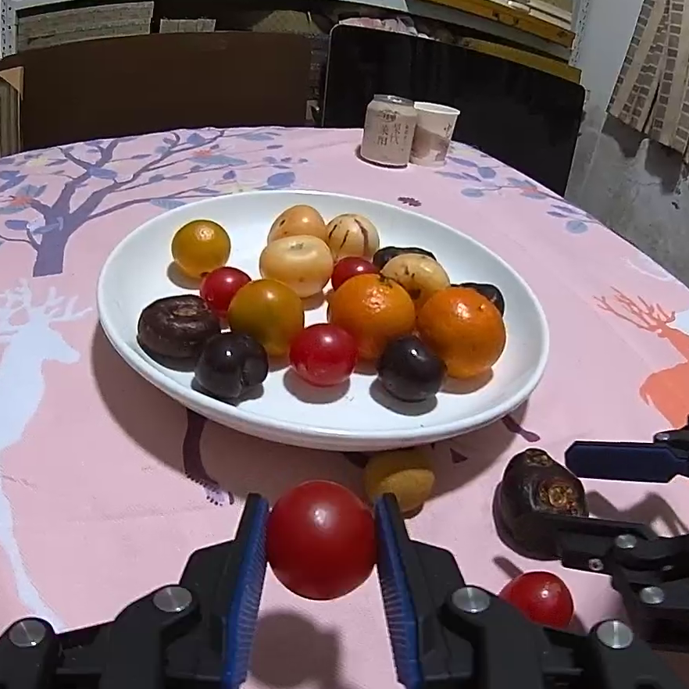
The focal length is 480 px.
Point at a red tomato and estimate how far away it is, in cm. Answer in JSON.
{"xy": [321, 539], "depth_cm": 10.8}
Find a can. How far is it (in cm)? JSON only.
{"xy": [387, 129], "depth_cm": 53.3}
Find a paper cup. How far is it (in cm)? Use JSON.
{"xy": [434, 133], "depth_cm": 56.1}
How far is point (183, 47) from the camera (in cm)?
103.0
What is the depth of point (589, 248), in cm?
45.2
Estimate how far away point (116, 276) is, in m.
0.25
